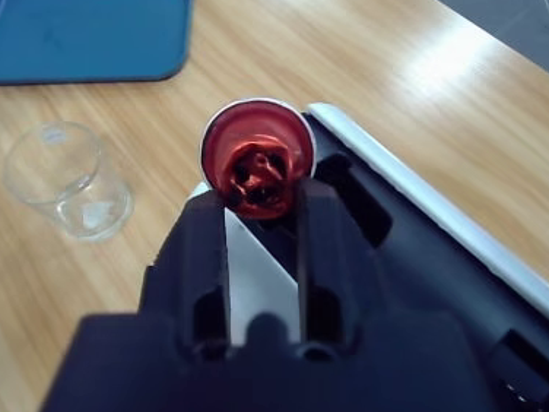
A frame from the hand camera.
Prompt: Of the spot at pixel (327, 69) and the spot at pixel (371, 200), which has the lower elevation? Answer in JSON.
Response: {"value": "spot at pixel (327, 69)"}

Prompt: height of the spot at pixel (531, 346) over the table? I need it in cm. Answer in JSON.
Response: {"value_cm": 22}

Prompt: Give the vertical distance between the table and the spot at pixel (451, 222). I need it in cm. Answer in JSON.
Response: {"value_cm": 21}

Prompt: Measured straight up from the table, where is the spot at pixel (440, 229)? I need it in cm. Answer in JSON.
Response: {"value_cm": 21}

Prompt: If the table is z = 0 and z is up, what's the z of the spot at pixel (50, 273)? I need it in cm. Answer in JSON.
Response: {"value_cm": 0}

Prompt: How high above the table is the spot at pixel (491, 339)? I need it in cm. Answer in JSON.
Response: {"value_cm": 22}

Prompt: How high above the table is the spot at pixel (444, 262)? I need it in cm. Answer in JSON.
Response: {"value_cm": 22}

